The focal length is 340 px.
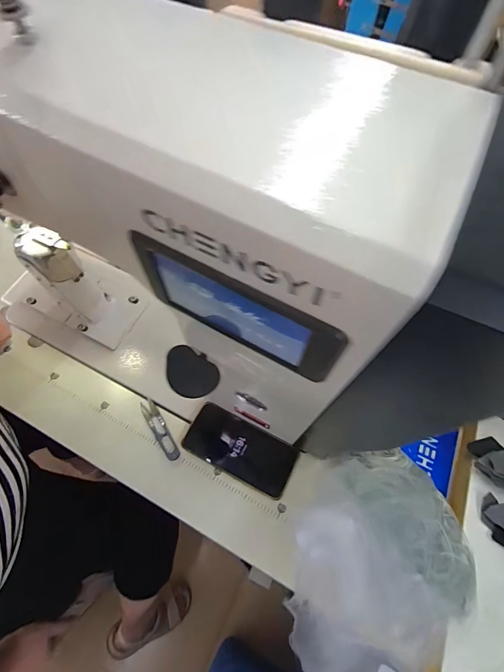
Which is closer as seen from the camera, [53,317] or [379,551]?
[379,551]

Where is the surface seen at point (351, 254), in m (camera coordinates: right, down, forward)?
(0.039, -0.032, 0.136)

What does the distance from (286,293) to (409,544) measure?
360 mm

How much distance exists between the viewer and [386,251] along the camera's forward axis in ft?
0.43

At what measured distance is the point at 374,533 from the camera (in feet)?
1.22

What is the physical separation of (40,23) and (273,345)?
0.723 feet

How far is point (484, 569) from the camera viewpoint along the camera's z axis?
407 mm

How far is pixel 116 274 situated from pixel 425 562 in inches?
23.62

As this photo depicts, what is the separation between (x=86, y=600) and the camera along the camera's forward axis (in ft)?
3.10

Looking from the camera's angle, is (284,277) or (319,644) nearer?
(284,277)

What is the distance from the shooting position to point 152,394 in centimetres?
53.3

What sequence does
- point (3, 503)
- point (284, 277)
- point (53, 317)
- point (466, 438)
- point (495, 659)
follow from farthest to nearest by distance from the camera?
point (53, 317) → point (466, 438) → point (495, 659) → point (3, 503) → point (284, 277)

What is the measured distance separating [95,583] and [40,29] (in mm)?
1199

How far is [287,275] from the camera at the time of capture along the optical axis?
0.538ft

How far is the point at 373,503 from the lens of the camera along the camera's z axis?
15.28 inches

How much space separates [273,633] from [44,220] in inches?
46.27

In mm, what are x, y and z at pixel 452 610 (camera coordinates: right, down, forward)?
(215, 296, 374)

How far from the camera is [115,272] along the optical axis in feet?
1.98

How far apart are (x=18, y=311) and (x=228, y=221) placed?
58.2 cm

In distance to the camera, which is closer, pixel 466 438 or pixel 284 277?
pixel 284 277

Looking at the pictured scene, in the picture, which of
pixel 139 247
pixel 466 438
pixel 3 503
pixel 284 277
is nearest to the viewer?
pixel 284 277

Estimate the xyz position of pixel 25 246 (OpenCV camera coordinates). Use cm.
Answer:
(-28.6, -11.4, 43.0)

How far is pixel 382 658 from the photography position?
36.5 centimetres
